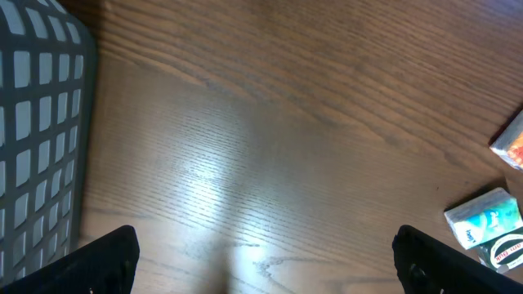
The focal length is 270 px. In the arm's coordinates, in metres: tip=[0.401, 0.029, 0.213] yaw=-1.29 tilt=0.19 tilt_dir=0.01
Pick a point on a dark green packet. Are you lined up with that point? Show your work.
Dark green packet: pixel (500, 252)
Spot straight below the gripper: (252, 126)
Gap right in the picture ≈ 0.327 m
Gap up in the picture ≈ -0.166 m
Picture right, in the arm's axes = (cos(yaw), sin(yaw)) = (cos(-1.29), sin(-1.29)) = (0.277, -0.961)
Picture up, in the arm's axes = (-sin(yaw), cos(yaw)) = (0.961, 0.277)
Move = gap right × picture right + gap up × picture up = 0.327 × (0.277, -0.961) + (-0.166) × (0.961, 0.277) = (-0.069, -0.360) m
New position = tip + move = (0.401, 0.029) + (-0.069, -0.360) = (0.332, -0.331) m
Distance to move = √((-0.069)² + (-0.360)²) = 0.367 m
Lined up (within 0.02 m)? 0.367 ≥ 0.02, so no
